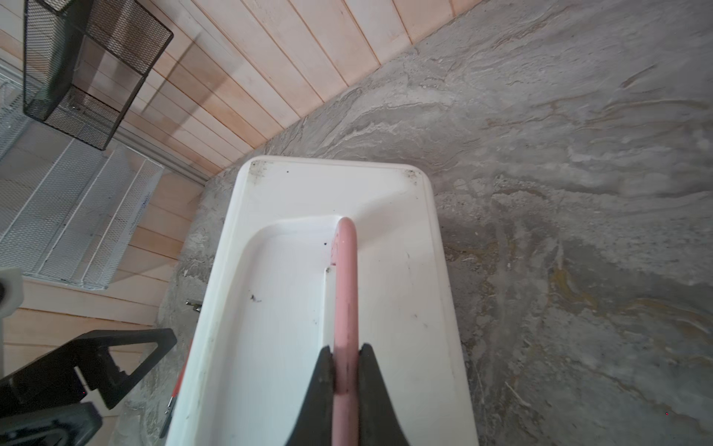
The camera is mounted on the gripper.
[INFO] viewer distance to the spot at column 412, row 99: 35.9cm.
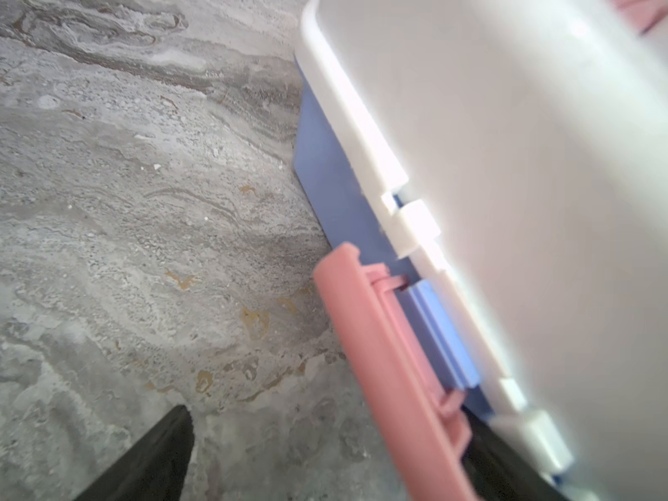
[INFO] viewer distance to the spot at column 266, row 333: 14.1cm.
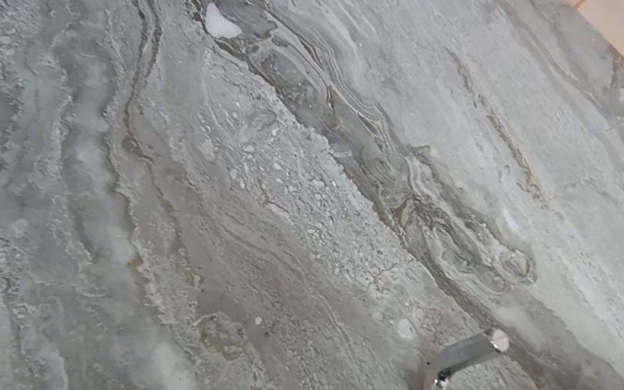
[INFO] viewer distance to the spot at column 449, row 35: 37.7cm.
